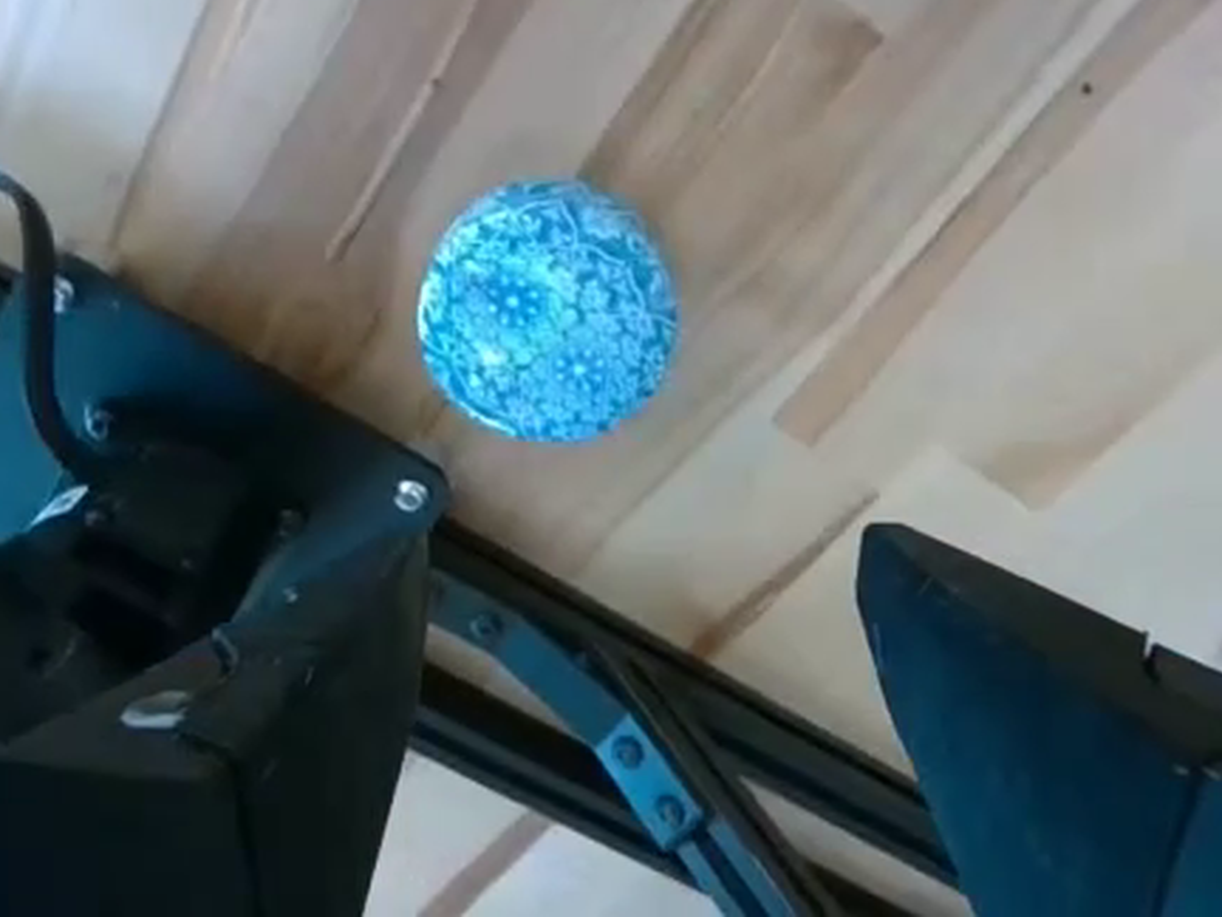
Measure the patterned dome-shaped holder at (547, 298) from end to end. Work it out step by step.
Physical size ≈ 6.3 cm
Edge pixels: (548, 182), (548, 440)
Apparent size = 440 − 182 = 258 px
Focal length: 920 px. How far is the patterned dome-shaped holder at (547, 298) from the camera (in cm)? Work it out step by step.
Distance = focal length × physical size ÷ apparent size = 920 × 6.3 ÷ 258 = 22.5 cm
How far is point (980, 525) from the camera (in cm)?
30.3
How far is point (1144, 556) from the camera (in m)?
0.307
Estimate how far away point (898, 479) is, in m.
0.296
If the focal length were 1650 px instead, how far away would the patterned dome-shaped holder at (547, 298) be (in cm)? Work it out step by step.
Distance = focal length × physical size ÷ apparent size = 1650 × 6.3 ÷ 258 = 40.3 cm
